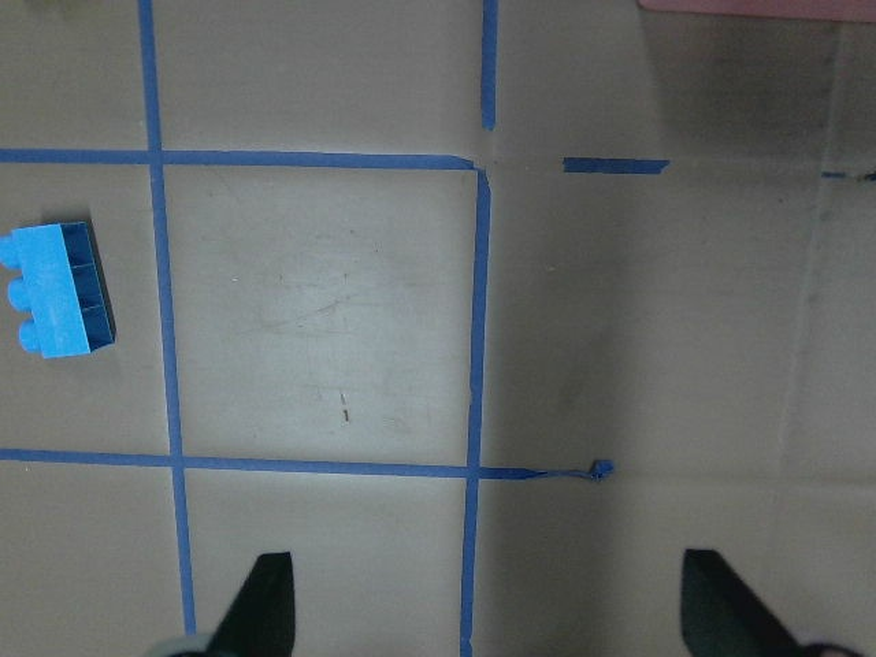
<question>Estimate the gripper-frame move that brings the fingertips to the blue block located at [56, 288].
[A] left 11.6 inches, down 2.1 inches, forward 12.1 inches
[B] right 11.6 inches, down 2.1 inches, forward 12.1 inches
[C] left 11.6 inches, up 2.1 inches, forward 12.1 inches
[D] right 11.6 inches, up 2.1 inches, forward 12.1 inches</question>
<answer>C</answer>
